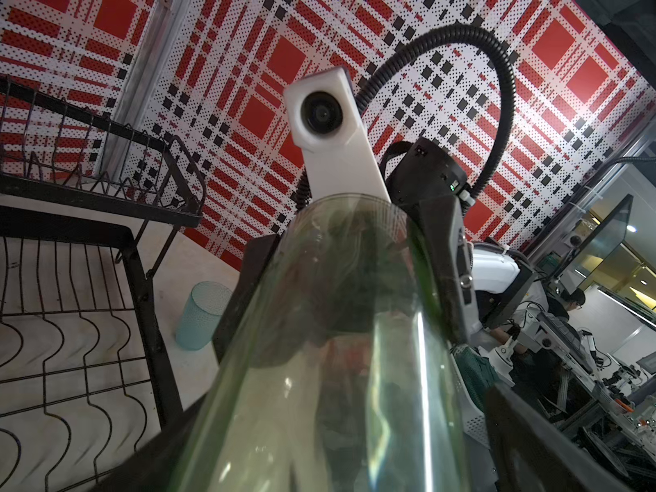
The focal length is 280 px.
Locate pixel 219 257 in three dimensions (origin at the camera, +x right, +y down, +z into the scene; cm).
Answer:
(-30.3, 3.1, 83.3)

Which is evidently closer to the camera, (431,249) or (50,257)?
(431,249)

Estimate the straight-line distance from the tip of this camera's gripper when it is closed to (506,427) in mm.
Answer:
47

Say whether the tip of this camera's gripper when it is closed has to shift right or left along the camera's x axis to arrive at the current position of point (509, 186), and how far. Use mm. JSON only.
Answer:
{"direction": "right", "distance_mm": 458}

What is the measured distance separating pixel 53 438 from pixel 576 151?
104.4cm

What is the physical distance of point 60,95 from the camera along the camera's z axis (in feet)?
1.961

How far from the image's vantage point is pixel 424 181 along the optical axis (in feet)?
0.745

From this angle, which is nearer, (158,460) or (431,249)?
(158,460)

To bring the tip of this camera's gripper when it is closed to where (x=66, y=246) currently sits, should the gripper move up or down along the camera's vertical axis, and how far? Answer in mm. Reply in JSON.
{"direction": "up", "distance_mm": 49}

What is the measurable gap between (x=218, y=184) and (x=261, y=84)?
0.853 feet

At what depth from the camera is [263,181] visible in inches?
29.44

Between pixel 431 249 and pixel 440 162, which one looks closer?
pixel 431 249

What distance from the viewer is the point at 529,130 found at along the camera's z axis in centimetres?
62.0

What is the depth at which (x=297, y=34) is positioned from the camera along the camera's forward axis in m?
0.632

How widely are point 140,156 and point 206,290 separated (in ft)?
1.578

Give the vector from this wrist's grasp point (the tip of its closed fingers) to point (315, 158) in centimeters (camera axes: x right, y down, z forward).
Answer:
(-1.6, -9.6, 6.1)

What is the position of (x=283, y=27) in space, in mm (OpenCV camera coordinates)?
(-95, -460, 632)

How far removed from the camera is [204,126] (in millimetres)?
725

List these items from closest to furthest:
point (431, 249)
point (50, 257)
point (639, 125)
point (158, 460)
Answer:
point (158, 460), point (431, 249), point (50, 257), point (639, 125)

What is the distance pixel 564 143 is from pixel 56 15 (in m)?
1.040

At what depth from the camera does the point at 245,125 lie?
0.710 meters

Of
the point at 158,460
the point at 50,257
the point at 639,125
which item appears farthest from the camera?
the point at 639,125

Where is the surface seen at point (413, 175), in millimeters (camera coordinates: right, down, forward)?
(77, -58, 237)

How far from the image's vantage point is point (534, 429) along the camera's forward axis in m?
0.066

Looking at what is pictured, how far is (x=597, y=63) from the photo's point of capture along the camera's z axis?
1.832 feet

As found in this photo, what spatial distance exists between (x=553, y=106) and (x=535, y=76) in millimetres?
80

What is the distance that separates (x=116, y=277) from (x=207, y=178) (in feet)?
1.036
